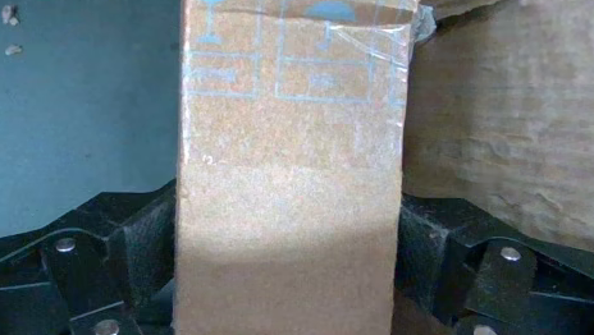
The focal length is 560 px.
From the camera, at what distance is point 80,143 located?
10.31 inches

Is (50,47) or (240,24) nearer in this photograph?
(240,24)

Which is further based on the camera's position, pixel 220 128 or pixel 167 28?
pixel 167 28

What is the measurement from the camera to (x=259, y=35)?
11.9cm

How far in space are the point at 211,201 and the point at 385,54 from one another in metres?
0.050

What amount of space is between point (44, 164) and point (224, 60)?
0.585 feet

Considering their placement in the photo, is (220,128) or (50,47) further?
(50,47)

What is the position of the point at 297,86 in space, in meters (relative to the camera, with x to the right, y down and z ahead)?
(0.000, -0.018, 0.122)

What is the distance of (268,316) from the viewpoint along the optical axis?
129 millimetres

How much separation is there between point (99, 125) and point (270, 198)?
16.6 centimetres

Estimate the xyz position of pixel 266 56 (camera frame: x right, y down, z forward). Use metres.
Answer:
(-0.007, -0.024, 0.120)

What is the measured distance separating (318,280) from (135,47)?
0.173 m

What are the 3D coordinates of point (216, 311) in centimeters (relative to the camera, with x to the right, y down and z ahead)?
(-1.8, 3.3, 12.7)

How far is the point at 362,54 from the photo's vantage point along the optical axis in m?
0.124

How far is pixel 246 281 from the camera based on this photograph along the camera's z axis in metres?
0.127

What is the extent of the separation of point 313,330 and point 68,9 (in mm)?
196

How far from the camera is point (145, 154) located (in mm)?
268

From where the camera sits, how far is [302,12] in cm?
12.0

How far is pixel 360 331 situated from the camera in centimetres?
13.3

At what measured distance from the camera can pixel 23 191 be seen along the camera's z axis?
0.260 meters

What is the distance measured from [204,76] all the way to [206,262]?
42 mm
